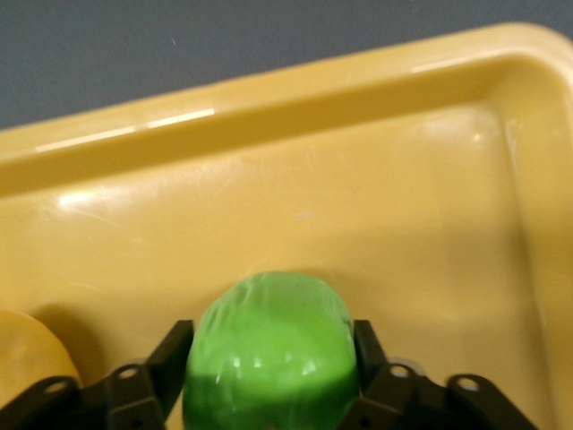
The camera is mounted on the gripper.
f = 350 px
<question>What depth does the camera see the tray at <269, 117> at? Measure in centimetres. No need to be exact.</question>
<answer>16 centimetres</answer>
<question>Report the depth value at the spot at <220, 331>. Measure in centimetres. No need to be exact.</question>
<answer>12 centimetres</answer>
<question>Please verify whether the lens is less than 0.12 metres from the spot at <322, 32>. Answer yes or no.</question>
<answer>no</answer>
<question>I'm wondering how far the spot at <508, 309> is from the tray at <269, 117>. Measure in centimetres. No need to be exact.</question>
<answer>15 centimetres</answer>
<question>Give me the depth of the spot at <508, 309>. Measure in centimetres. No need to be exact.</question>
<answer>17 centimetres</answer>
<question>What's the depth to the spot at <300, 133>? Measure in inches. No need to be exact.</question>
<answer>7 inches</answer>
